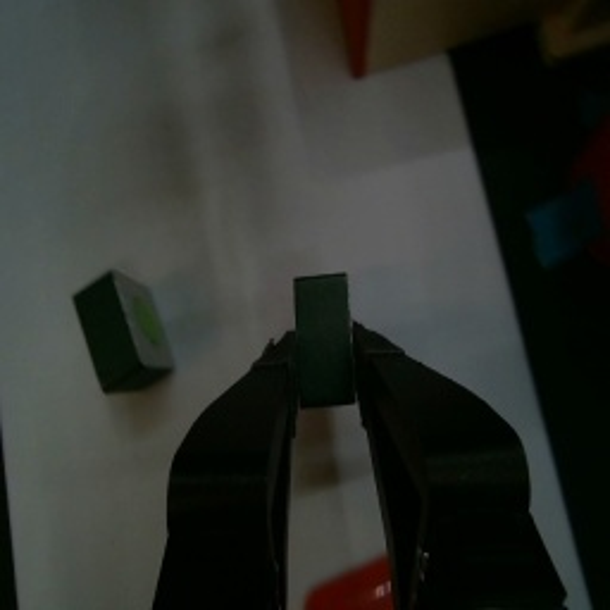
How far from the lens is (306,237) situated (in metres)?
0.199

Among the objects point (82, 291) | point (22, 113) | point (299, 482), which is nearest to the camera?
point (82, 291)

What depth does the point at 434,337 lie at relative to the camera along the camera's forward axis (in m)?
0.192

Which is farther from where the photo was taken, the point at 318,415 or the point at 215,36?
the point at 215,36

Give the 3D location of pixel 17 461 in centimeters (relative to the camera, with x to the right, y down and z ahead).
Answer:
(-14.9, 6.0, 19.0)

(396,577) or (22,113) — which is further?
(22,113)

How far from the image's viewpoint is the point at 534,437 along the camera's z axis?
0.185 meters

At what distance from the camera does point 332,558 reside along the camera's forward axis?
182 millimetres

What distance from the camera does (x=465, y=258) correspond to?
19.6 cm

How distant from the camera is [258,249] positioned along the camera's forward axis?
0.198 m

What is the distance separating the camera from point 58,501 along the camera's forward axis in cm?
18.7

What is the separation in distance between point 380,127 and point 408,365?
0.131 meters

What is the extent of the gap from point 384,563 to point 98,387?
0.159 meters

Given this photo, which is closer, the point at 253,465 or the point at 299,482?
the point at 253,465

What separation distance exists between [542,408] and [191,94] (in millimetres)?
225

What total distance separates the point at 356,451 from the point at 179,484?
129 millimetres

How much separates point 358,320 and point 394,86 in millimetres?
100

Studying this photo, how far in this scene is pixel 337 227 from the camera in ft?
0.652

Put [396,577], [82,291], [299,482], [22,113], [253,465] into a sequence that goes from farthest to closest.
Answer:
[22,113]
[299,482]
[82,291]
[396,577]
[253,465]

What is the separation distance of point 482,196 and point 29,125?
9.98 inches

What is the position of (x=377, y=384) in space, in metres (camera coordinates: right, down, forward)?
(0.020, 0.017, 0.107)

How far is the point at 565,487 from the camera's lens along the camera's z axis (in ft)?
0.599

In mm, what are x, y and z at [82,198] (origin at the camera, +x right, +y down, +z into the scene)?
(-124, -44, 203)
